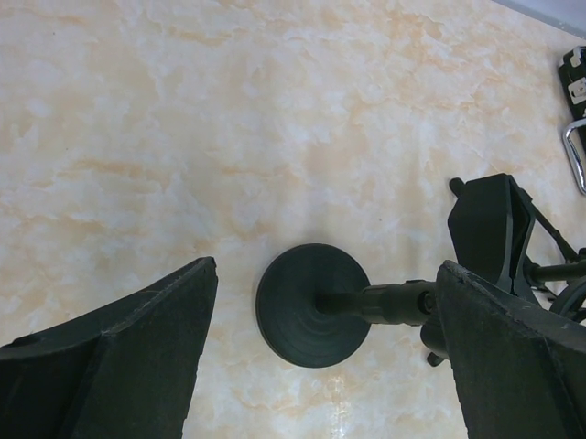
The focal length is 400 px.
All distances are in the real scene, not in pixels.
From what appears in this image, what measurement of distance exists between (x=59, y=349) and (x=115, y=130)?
31.0 centimetres

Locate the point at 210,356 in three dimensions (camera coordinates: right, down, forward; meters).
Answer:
(-0.067, 0.112, 0.329)

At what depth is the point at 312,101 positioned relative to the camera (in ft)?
1.325

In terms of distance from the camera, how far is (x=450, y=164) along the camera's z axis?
0.442 meters

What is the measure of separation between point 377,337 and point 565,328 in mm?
308

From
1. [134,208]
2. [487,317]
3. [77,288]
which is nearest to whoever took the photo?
[487,317]

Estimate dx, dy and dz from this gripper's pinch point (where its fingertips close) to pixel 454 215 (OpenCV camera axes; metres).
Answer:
(0.064, -0.021, 0.030)

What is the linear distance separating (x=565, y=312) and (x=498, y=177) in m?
0.137

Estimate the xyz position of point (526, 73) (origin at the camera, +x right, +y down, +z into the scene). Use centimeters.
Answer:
(31.7, -19.8, 51.1)

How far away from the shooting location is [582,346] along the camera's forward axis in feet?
0.222

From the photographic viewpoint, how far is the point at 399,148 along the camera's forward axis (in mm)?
425

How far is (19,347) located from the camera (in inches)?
2.82

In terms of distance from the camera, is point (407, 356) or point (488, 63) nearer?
point (407, 356)

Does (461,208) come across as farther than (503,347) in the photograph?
Yes

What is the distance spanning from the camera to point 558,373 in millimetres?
67

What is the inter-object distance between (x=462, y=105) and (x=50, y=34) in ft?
1.398

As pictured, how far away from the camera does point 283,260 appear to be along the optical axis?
0.350 m

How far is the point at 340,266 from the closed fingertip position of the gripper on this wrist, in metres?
0.220

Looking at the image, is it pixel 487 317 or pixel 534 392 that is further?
pixel 487 317

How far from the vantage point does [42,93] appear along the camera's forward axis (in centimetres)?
33.2

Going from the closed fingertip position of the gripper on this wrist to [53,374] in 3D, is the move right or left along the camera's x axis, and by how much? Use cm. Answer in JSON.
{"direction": "left", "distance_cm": 4.9}

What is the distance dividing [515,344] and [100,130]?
34.5 centimetres

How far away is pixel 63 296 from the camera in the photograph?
1.010ft

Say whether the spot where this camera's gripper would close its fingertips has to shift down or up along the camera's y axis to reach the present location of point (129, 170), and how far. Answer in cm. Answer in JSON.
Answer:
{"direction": "up", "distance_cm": 6.0}

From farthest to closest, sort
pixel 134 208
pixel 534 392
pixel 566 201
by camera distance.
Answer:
pixel 566 201
pixel 134 208
pixel 534 392

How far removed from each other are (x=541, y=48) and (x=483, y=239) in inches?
20.61

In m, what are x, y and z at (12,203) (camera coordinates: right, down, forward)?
(-0.210, -0.012, 0.310)
